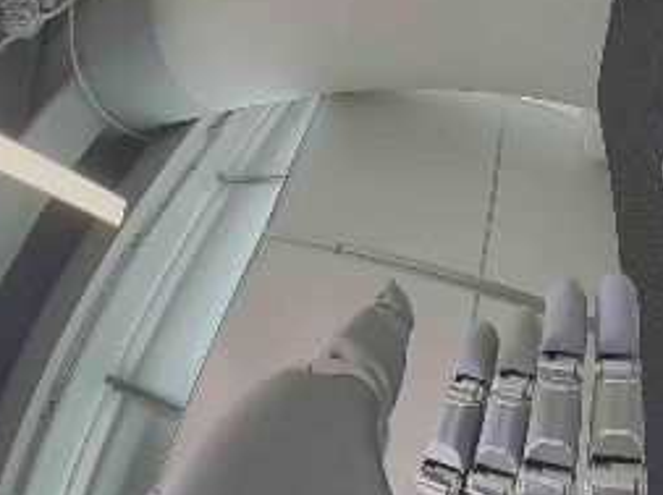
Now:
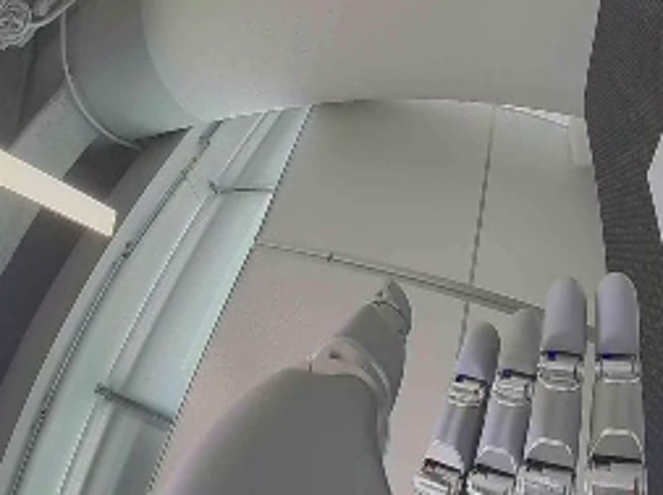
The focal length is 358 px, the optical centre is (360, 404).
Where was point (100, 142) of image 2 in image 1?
[110, 133]
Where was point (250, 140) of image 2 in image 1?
[260, 129]
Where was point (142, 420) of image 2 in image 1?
[151, 410]
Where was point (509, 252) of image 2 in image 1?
[520, 245]
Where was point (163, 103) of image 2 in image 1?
[172, 94]
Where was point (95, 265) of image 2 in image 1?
[105, 254]
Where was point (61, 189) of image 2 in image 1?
[71, 179]
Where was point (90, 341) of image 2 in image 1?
[99, 331]
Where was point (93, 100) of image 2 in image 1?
[101, 91]
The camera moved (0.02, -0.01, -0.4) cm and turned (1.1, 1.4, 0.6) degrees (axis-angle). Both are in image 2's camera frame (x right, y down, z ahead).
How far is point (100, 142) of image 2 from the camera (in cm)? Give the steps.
Same point in image 1: (110, 133)
Lens distortion: too large to triangulate
Depth by eye: about 160.7 cm
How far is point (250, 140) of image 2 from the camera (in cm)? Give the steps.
Same point in image 1: (260, 129)
Lens distortion: too large to triangulate
Depth by eye: about 221.8 cm
